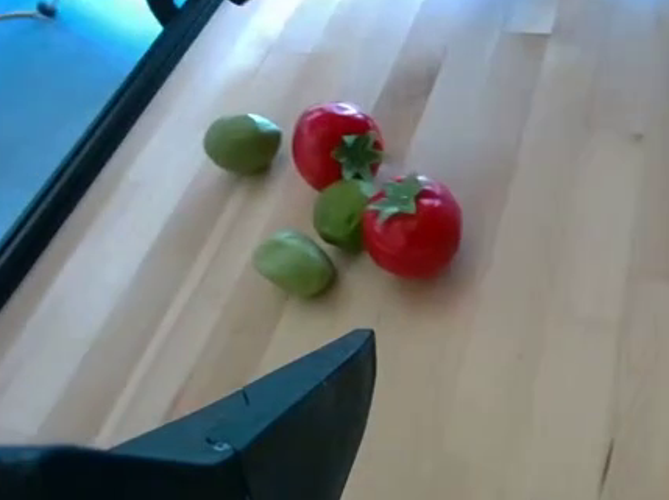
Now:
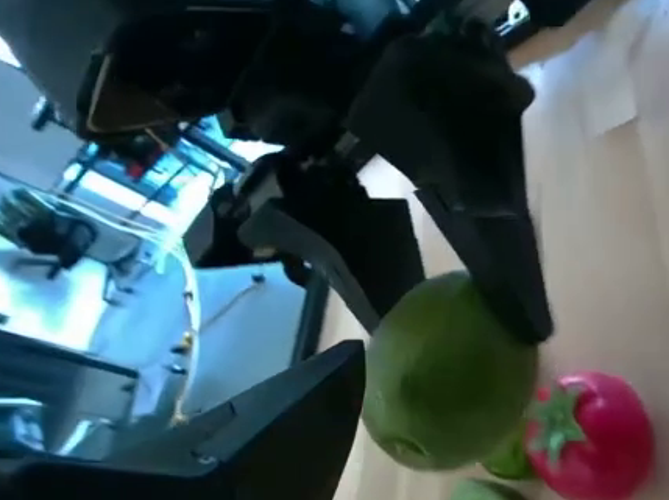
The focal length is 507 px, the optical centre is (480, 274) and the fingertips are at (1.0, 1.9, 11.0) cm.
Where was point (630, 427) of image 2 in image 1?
[447, 225]
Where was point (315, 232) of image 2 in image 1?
out of view
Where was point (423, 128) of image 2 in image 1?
out of view
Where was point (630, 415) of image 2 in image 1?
[451, 218]
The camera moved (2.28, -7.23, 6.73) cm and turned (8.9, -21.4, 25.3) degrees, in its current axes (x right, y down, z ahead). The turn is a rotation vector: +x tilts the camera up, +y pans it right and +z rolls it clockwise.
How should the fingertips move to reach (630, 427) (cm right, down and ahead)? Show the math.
Match in image 1: (447, 225)
Lens distortion: small
With the camera's turn undone = (447, 225) rotated by (-8.9, 21.4, -25.3) degrees = (634, 279)
Shift in y = 279 − 427 = -148 px
Pixels from centre = 279 − 274 = 5 px
Depth = (focal length × move down − pixels from centre × move ahead) / shift = (507 × (-7.23) − 5 × 6.73) / (-148) = (-3665.61 − 33.65) / (-148) = -3699.26 / (-148) = 25.0 cm
Right of the camera = (x − centre x) × depth / focal length = (630 − 480) × 25.0 / 507 = 7.4 cm
Down from the camera = (y − centre y) × depth / focal length = (427 − 274) × 25.0 / 507 = 7.5 cm
Offset = (right, down, depth) − fingertips = (7.4, 7.5, 25.0) − (1.0, 1.9, 11.0) = (6.4, 5.6, 14.0) cm
Between the fingers? no
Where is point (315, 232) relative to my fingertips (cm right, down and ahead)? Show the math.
Match in image 1: out of view, so can't triangulate
Depth by eye ≈ 16.6 cm
Right of the camera = (x − centre x) × depth / focal length = (315 − 480) × 16.6 / 507 = -5.4 cm
Down from the camera = (y − centre y) × depth / focal length = (232 − 274) × 16.6 / 507 = -1.4 cm
Offset = (right, down, depth) − fingertips = (-5.4, -1.4, 16.6) − (1.0, 1.9, 11.0) = (-6.4, -3.3, 5.6) cm
Between the fingers? no
